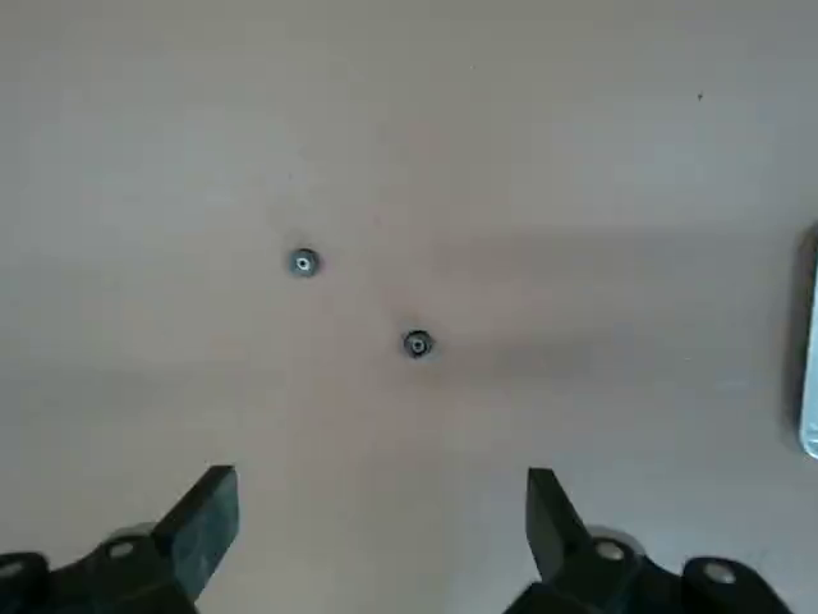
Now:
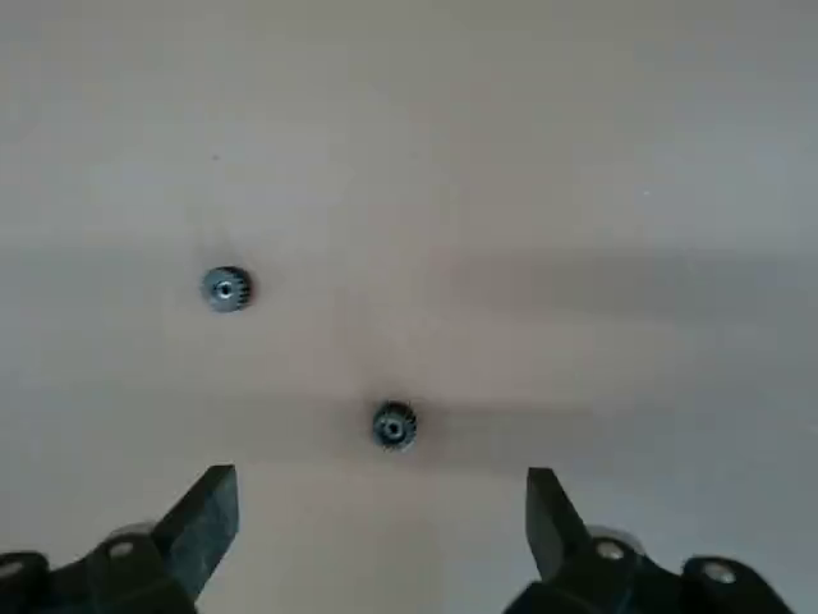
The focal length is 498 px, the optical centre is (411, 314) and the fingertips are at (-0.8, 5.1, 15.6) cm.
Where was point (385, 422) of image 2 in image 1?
[412, 341]
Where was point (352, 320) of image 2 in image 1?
[388, 278]
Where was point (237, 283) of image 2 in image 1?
[311, 259]
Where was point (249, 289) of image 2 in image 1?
[317, 262]
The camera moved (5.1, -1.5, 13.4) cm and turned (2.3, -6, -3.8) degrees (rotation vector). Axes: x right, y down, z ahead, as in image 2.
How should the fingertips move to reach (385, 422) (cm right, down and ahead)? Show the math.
Match in image 1: (412, 341)
Lens distortion: small
With the camera's turn undone = (412, 341) rotated by (-2.3, 6, 3.8) degrees = (462, 363)
Shift in x = 462 - 385 = 77 px
Pixels from centre = 462 - 411 = 51 px
Depth = (focal length * move right - pixels from centre * move ahead) / shift = (498 * 5.1 - 51 * 13.4) / 77 = (2539.8 - 683.4) / 77 = 1856.4 / 77 = 24.1 cm
Right of the camera = (x - centre x) * depth / focal length = (385 - 411) * 24.1 / 498 = -1.3 cm
Down from the camera = (y - centre y) * depth / focal length = (422 - 314) * 24.1 / 498 = 5.2 cm
Offset = (right, down, depth) - fingertips = (-1.3, 5.2, 24.1) - (-0.8, 5.1, 15.6) = (-0.5, 0.1, 8.5) cm
Would closing now pinch that exact spot? no
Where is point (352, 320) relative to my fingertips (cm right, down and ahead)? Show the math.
Match in image 1: (388, 278)
Lens distortion: small
With the camera's turn undone = (388, 278) rotated by (-2.3, 6, 3.8) degrees = (442, 298)
Shift in x = 442 - 352 = 90 px
Pixels from centre = 442 - 411 = 31 px
Depth = (focal length * move right - pixels from centre * move ahead) / shift = (498 * 5.1 - 31 * 13.4) / 90 = (2539.8 - 415.4) / 90 = 2124.4 / 90 = 23.6 cm
Right of the camera = (x - centre x) * depth / focal length = (352 - 411) * 23.6 / 498 = -2.8 cm
Down from the camera = (y - centre y) * depth / focal length = (320 - 314) * 23.6 / 498 = 0.3 cm
Offset = (right, down, depth) - fingertips = (-2.8, 0.3, 23.6) - (-0.8, 5.1, 15.6) = (-2.0, -4.8, 8.0) cm
Would closing now pinch that exact spot? no
